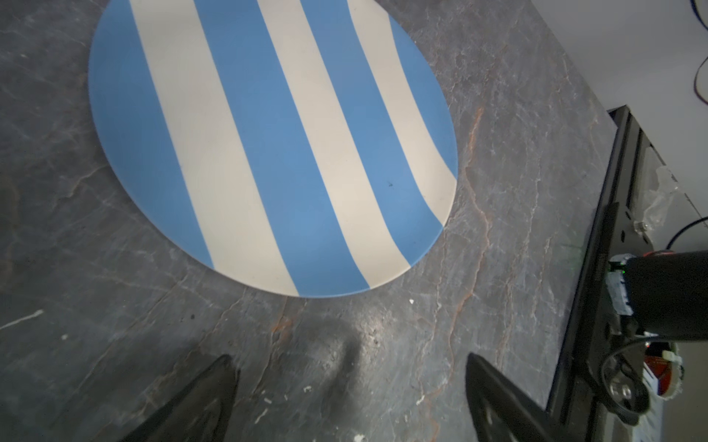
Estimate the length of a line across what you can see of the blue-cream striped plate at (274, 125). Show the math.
True size: about 20.6 cm
Opposite edges: (103, 148), (455, 148)
Apparent size = 455 - 103 = 352 px
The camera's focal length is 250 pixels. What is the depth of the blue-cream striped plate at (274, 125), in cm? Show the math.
Depth = focal length * true size / apparent size = 250 * 20.6 / 352 = 14.6 cm
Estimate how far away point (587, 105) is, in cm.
32.5
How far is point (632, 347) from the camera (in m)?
0.209
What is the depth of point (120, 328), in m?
0.096
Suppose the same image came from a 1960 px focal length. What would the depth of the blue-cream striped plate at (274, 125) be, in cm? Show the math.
Depth = focal length * true size / apparent size = 1960 * 20.6 / 352 = 114.7 cm
